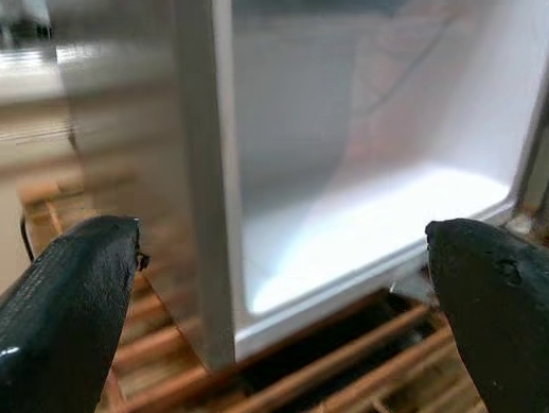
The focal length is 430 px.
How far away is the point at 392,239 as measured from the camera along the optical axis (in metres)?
0.418

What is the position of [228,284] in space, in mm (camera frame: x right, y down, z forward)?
(-31, 51, 288)

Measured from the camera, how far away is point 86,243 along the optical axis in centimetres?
7.5

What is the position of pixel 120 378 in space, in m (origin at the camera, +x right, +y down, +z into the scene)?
(-0.116, 0.129, 0.321)

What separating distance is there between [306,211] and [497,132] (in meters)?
0.242

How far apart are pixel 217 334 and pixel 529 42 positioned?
43.2 cm

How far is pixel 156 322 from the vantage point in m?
0.366

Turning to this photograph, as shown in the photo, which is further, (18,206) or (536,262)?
(18,206)

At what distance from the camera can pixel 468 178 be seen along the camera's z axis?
20.22 inches

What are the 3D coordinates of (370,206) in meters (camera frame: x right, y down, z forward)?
(0.102, -0.001, 0.467)

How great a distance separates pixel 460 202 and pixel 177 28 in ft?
1.232

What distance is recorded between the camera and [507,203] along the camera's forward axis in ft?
1.670

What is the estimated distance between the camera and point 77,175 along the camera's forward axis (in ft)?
2.042

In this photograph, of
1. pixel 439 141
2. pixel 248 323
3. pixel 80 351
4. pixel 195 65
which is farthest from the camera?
pixel 439 141

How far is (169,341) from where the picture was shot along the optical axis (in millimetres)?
348

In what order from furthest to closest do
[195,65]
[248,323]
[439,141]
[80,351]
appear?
[439,141], [248,323], [195,65], [80,351]

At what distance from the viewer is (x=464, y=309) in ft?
0.288

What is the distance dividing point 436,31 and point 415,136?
0.121 metres

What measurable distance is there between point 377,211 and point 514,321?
392 millimetres

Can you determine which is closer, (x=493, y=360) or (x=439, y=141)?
(x=493, y=360)

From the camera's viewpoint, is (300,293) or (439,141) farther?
(439,141)

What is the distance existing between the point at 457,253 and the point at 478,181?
1.539 feet

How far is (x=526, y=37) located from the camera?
1.482 feet
